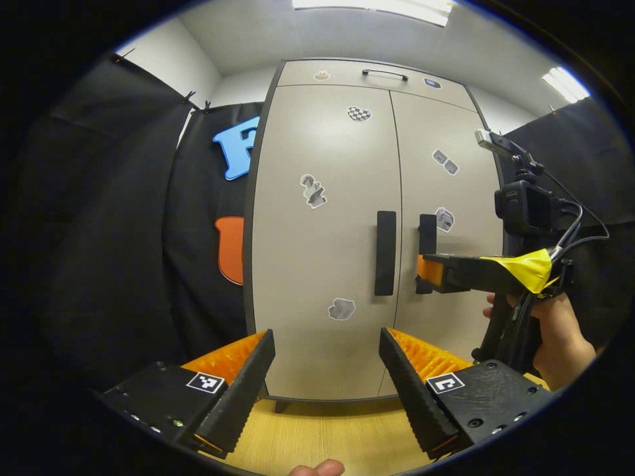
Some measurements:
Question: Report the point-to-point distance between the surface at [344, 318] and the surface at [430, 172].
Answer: About 33 centimetres.

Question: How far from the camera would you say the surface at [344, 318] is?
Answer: Close to 33 centimetres.

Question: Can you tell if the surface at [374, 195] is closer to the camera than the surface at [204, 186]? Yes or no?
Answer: yes

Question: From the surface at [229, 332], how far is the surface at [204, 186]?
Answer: The distance is about 66 centimetres.

